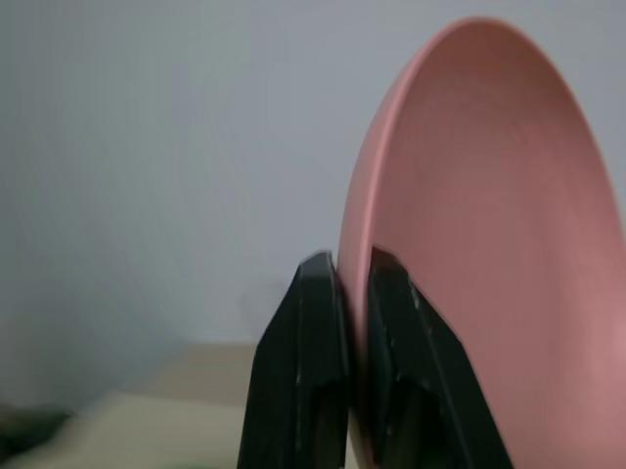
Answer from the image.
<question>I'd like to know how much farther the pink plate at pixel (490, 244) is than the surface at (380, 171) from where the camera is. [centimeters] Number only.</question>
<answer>8.6</answer>
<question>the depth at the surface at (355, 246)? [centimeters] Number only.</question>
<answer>7.6</answer>
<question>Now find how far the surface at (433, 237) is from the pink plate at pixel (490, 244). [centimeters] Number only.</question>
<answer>4.4</answer>
